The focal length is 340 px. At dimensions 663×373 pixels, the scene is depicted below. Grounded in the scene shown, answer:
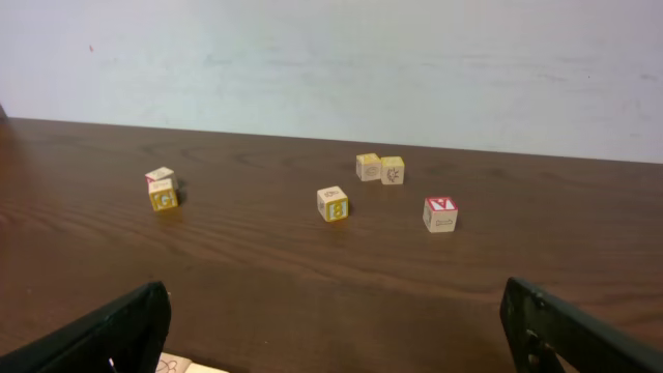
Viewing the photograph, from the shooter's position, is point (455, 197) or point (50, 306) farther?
point (455, 197)

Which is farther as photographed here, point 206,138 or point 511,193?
point 206,138

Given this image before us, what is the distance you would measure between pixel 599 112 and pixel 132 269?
65.8 cm

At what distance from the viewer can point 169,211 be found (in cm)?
44.6

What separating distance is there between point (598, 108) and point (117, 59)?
86.4cm

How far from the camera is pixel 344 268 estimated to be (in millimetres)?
343

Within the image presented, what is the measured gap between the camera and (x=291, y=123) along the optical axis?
2.105 ft

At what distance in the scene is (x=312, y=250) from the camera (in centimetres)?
36.9

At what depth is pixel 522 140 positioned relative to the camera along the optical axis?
1.781ft

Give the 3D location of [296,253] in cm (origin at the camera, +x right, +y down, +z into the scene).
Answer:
(-3.4, 7.4, 36.6)

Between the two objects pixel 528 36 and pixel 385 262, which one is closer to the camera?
pixel 385 262

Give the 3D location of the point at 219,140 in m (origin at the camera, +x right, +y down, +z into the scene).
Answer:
(-0.214, -0.088, 0.658)

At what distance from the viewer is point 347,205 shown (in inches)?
16.14

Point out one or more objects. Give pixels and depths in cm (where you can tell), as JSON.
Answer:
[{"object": "pale wall", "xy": [332, 62], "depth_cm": 56.7}, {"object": "blocks", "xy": [186, 366]}]

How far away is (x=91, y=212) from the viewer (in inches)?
17.77

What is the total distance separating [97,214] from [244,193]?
0.638ft

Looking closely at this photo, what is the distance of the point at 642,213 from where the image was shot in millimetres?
401

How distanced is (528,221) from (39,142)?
894 millimetres
